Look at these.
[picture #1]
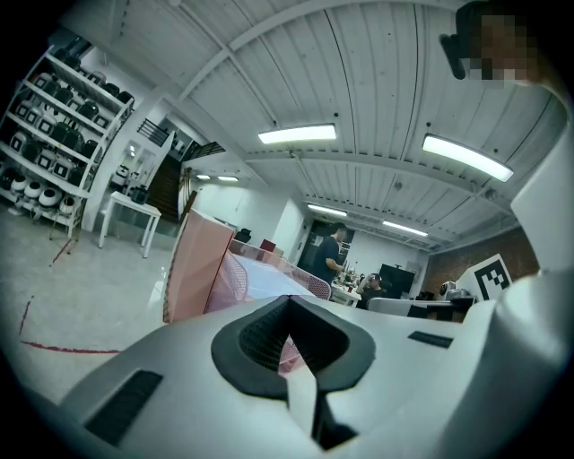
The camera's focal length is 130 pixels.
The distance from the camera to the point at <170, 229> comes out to 3.47 m.
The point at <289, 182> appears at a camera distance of 3.91 m.
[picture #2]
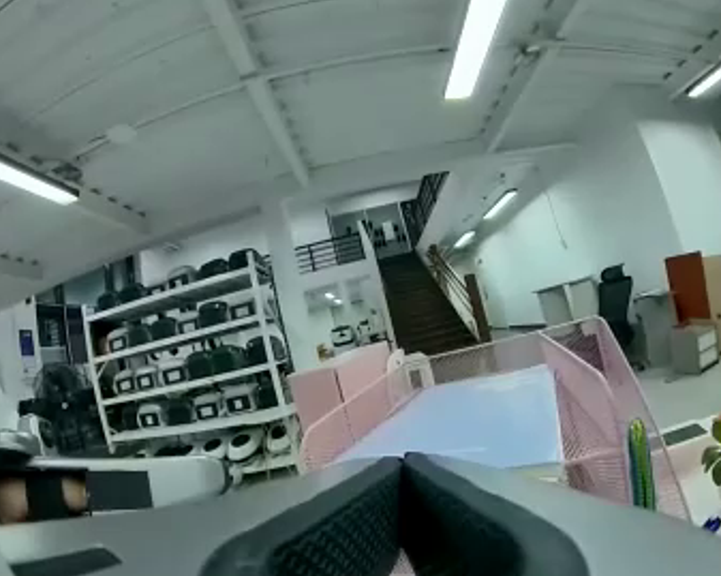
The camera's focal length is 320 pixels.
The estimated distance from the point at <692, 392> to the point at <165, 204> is 5.20 m.
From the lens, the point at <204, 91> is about 1.98 m away.
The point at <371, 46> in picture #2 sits 1.90 m from the camera.
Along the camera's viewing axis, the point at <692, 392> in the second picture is 1.62 m out.
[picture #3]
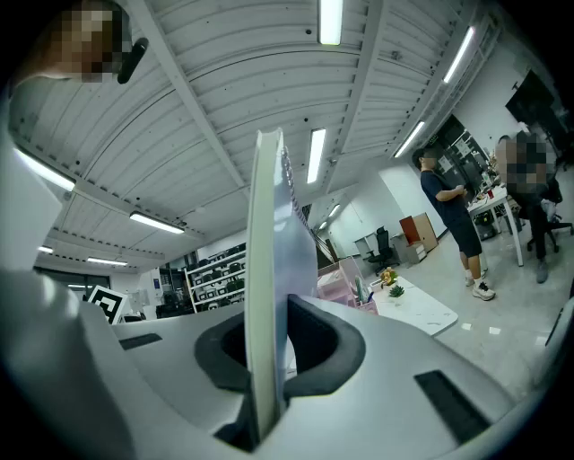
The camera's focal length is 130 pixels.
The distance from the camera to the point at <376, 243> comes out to 3.74 m.
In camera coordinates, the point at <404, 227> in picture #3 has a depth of 2.71 m.
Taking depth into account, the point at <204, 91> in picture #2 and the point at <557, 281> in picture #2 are 4.61 m apart.
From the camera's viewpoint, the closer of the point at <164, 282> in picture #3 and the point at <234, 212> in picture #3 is the point at <234, 212> in picture #3.
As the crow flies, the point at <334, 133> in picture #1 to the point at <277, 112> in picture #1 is 1.05 m.
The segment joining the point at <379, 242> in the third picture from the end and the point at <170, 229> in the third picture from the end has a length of 6.98 m.
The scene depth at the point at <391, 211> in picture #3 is 3.03 m.
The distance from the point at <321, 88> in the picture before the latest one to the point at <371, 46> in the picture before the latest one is 0.50 m.
